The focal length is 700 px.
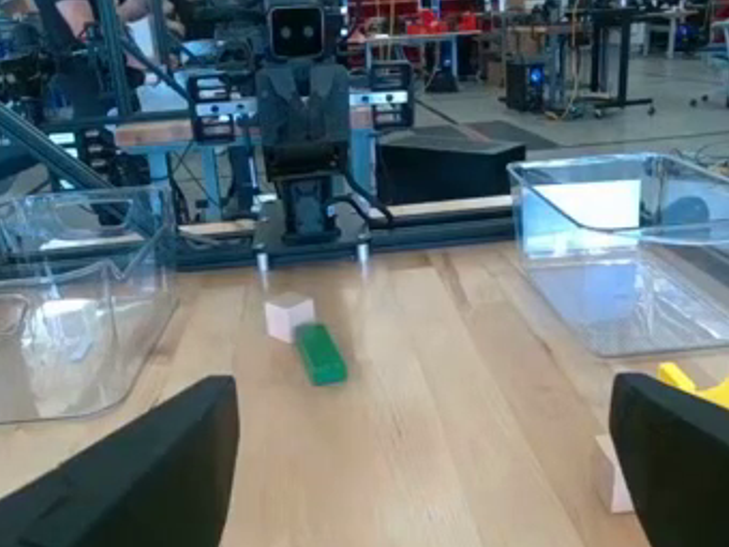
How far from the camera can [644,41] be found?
5.411 m

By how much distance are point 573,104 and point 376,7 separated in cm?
167.1

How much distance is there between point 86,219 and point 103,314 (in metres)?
0.258

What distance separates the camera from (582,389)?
45.5 cm

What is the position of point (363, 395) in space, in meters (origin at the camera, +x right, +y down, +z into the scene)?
(-0.001, 0.084, 0.471)

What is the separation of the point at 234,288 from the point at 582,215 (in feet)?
1.136

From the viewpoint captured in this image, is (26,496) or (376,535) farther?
(376,535)

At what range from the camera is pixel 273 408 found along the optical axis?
461mm

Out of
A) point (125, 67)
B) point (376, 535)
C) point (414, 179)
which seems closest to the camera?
point (376, 535)

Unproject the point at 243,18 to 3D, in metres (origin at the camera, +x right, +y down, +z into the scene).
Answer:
(-0.107, -0.226, 0.614)

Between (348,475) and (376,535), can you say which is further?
(348,475)

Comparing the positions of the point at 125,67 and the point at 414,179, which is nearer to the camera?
the point at 125,67

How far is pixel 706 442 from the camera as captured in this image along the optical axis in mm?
80

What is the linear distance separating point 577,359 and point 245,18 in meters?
0.405

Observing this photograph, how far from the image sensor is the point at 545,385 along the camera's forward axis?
0.465m

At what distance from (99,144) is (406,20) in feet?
12.260

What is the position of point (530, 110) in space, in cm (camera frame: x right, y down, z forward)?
(129.1, -126.4, 536.3)

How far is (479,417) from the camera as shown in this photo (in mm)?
434

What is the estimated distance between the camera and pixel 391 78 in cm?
62.8

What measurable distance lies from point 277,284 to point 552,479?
1.266ft

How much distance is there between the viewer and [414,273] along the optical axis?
687 millimetres

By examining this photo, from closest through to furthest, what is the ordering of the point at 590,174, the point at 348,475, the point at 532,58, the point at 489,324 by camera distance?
the point at 348,475 → the point at 489,324 → the point at 590,174 → the point at 532,58

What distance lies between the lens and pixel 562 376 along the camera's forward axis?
1.550ft
